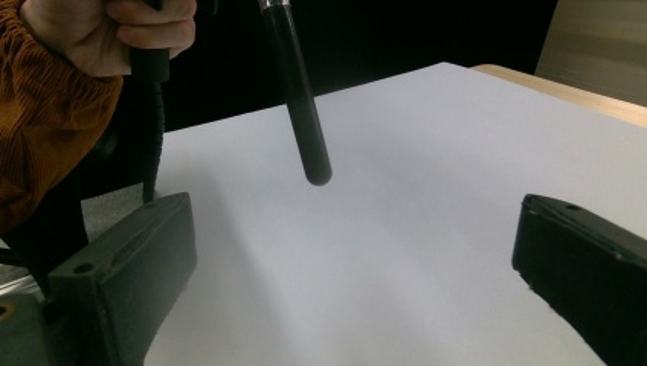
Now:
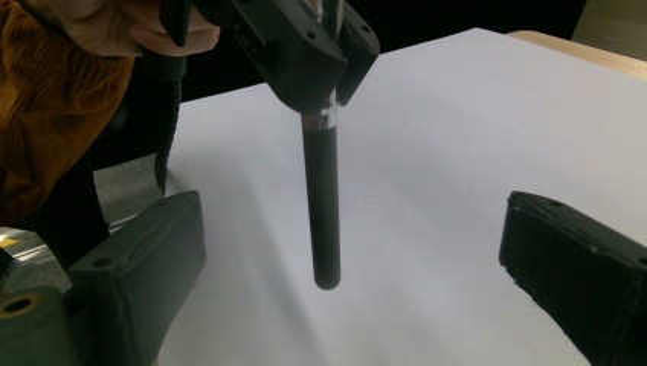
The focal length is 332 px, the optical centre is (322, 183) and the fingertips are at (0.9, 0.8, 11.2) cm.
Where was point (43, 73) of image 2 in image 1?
[46, 93]
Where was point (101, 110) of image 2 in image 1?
[92, 127]
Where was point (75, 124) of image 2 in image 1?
[68, 139]
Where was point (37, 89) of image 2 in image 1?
[40, 106]
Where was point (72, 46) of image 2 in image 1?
[73, 70]
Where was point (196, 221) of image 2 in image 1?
[186, 224]
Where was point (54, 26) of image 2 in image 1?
[58, 53]
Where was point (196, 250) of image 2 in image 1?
[185, 254]
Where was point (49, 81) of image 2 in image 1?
[51, 99]
